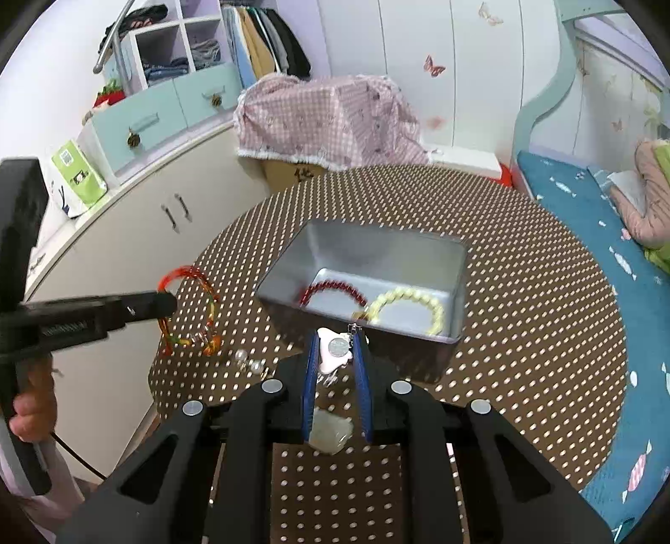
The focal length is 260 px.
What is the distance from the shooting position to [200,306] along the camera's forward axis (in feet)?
0.89

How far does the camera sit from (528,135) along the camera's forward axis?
1010 millimetres

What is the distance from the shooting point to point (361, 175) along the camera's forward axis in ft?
1.44

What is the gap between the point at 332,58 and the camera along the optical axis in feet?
3.82

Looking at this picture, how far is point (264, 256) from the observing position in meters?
0.32

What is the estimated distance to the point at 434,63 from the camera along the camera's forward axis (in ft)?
3.29

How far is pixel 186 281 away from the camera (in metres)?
0.31

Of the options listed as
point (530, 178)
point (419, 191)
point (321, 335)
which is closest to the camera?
point (321, 335)

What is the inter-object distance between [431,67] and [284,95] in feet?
2.86

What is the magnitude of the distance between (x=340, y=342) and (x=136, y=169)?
0.99m

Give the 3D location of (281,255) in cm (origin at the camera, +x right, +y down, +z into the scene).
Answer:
(-4.2, -1.3, 20.5)

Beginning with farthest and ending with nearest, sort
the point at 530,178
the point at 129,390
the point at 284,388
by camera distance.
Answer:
the point at 530,178
the point at 129,390
the point at 284,388

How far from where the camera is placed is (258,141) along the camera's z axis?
98.9 centimetres

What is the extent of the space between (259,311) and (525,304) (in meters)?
0.27

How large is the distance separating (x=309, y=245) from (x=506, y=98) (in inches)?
59.49

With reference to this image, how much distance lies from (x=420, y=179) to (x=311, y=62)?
135.3 cm

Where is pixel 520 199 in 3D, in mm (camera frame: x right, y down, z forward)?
(297, -117, 329)

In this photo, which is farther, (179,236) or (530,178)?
(530,178)

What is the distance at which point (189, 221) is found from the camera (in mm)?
859

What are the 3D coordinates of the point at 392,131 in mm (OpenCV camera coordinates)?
(281, -689, 1124)

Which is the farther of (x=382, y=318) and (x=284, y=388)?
(x=382, y=318)

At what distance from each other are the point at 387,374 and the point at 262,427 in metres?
0.04

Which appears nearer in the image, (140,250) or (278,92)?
(140,250)
